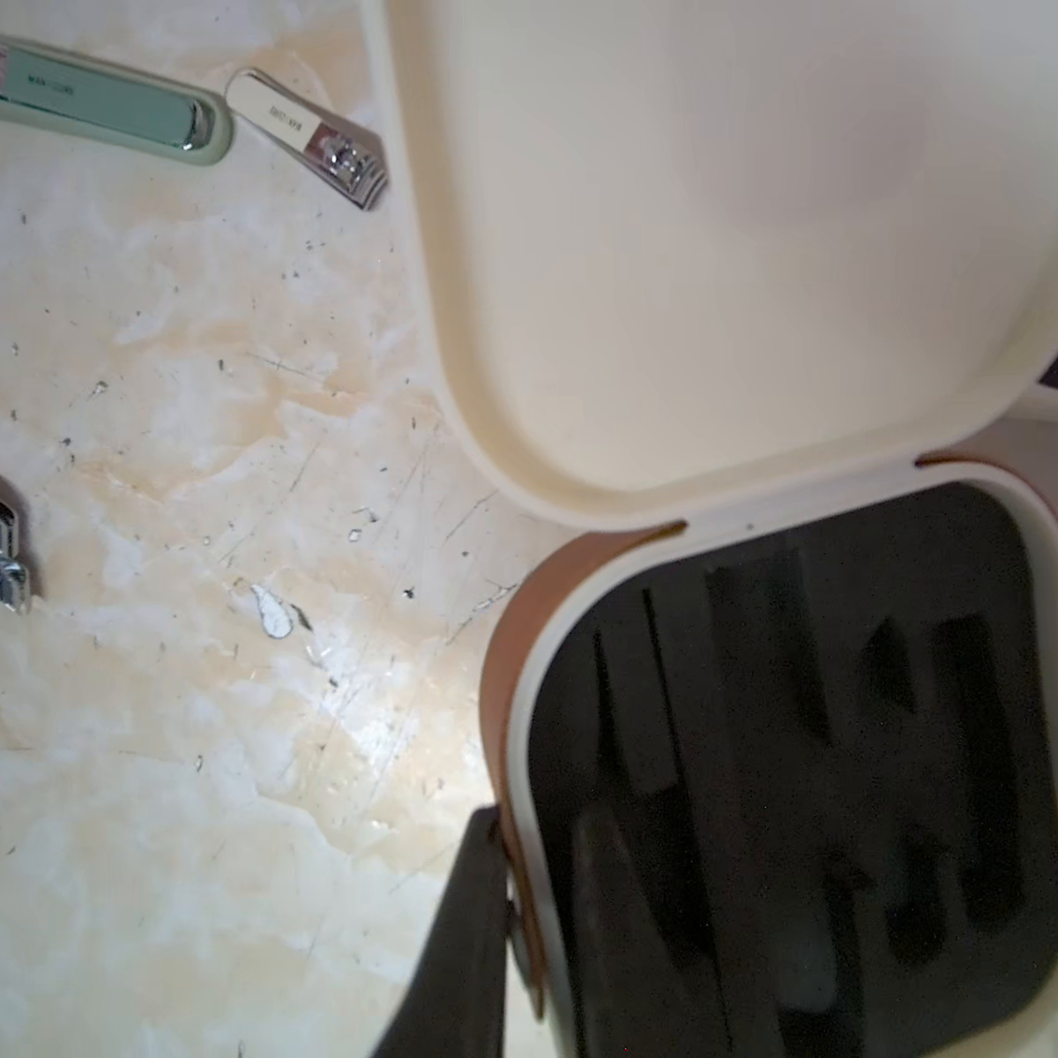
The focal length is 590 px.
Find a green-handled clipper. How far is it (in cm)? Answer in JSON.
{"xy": [26, 82], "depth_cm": 18.2}
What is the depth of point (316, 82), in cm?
17.9
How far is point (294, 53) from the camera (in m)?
0.180
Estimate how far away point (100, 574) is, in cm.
18.1
